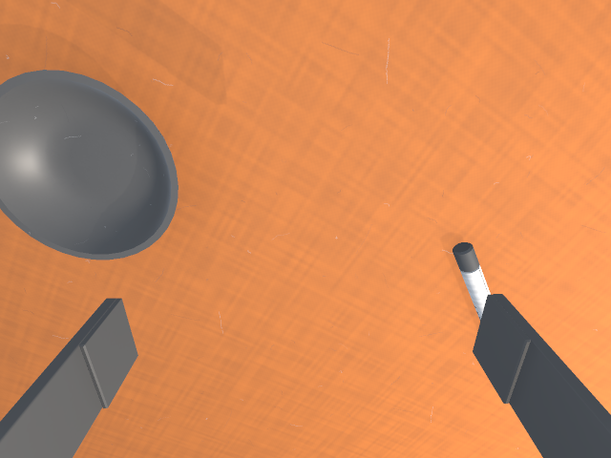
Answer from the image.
Measured point to point, the bowl at pixel (83, 166) and the surface at (95, 144) are 13 millimeters apart.
The camera is separated from the bowl at pixel (83, 166) by 160 millimeters.
The distance between the lens and the surface at (208, 320) is 205 millimeters.
The surface at (457, 158) and the surface at (49, 215) are 197 millimeters apart.
